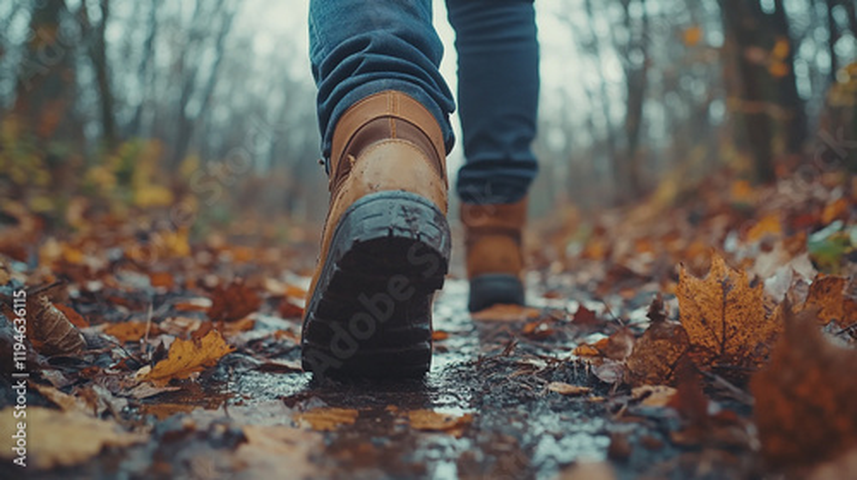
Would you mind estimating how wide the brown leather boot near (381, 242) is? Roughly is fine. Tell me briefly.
About 0.10 m.
